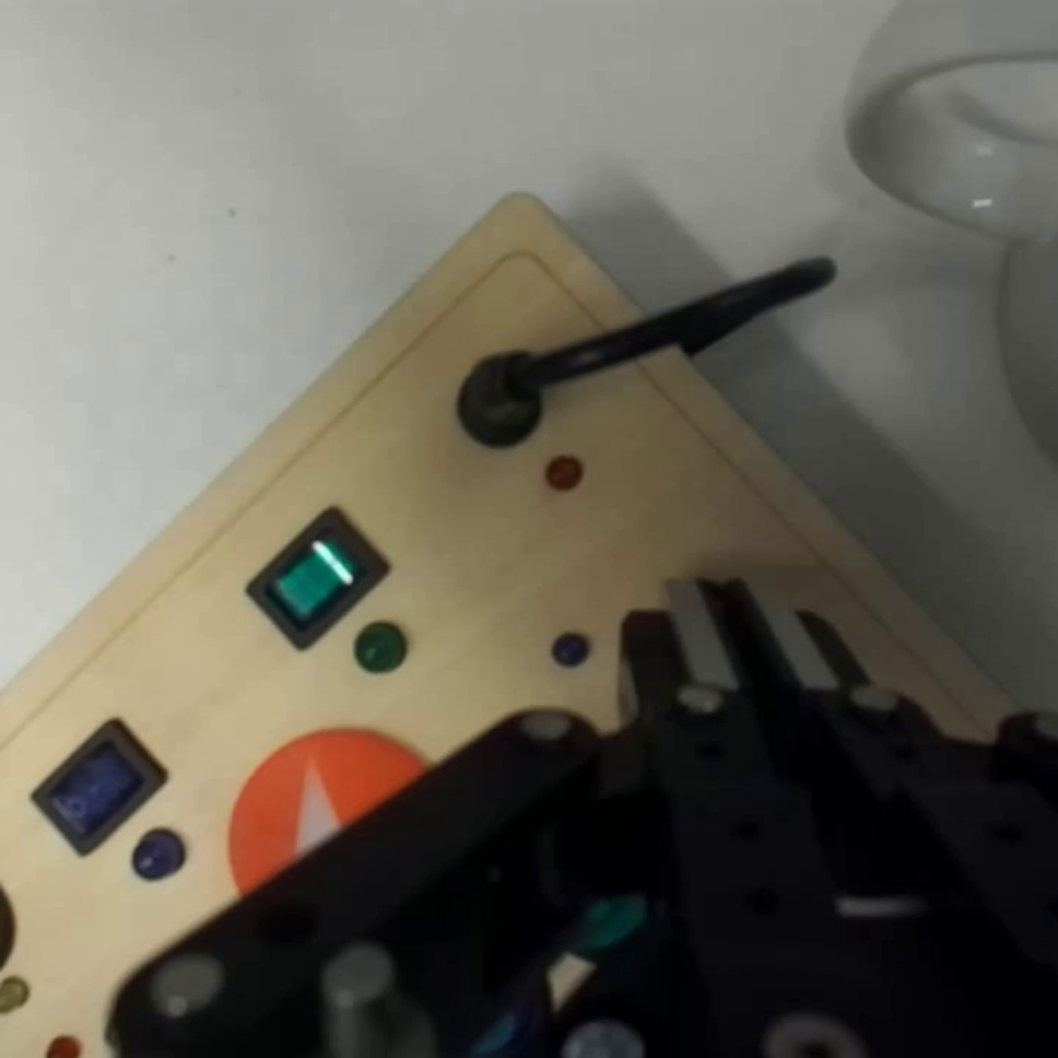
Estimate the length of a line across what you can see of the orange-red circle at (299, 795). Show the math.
True size: about 3.4 cm
Endpoints: (229, 842), (388, 736)
Apparent size = sqrt((388 - 229)^2 + (842 - 736)^2) = 191 px
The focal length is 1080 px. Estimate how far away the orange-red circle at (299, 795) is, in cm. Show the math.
Depth = focal length * true size / apparent size = 1080 * 3.4 / 191 = 19.2 cm
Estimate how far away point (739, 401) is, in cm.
19.9
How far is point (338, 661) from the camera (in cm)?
18.3
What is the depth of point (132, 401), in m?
0.214
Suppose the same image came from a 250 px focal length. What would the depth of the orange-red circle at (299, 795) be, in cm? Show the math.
Depth = focal length * true size / apparent size = 250 * 3.4 / 191 = 4.5 cm
